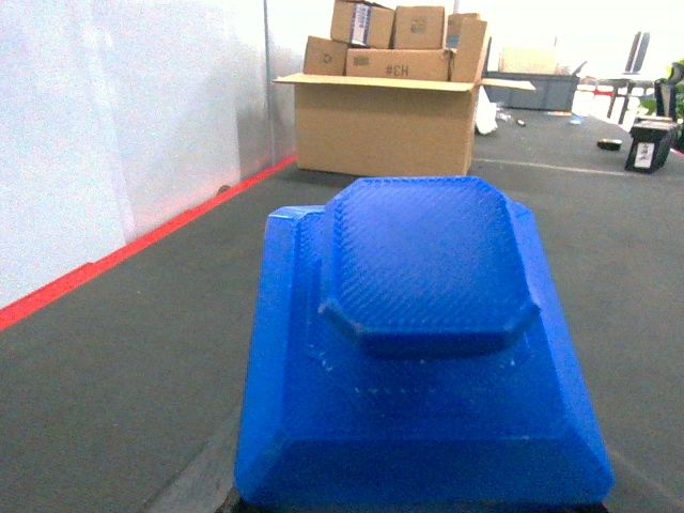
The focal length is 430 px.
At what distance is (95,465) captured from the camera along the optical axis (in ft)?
1.181

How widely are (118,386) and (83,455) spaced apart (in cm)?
8.6

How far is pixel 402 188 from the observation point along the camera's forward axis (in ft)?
0.241

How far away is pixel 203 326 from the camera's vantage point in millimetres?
544

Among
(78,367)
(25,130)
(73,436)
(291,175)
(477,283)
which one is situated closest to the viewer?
(477,283)

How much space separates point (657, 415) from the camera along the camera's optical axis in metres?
0.426

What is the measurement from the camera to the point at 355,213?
71mm

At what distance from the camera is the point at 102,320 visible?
55.1 centimetres

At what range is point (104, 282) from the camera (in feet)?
2.072

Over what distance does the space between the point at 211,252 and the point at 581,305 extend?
586 millimetres

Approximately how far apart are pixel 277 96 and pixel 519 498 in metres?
1.323

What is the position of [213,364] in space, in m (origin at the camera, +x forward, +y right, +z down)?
(0.477, -0.153, 0.108)

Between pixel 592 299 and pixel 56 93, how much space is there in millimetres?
827

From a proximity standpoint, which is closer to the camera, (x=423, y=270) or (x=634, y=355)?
(x=423, y=270)

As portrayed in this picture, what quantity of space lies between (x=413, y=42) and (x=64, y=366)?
99.6 centimetres

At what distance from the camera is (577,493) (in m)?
0.063

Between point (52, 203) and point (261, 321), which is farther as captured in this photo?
point (52, 203)

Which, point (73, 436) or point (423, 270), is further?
point (73, 436)

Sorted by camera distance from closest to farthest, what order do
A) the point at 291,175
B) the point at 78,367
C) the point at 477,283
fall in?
the point at 477,283
the point at 78,367
the point at 291,175

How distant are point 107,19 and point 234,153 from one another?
42.2cm

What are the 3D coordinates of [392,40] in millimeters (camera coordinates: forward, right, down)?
(1089, 103, -578)

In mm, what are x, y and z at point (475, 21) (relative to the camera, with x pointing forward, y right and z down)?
(913, 261, -524)

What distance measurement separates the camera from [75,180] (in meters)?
0.661
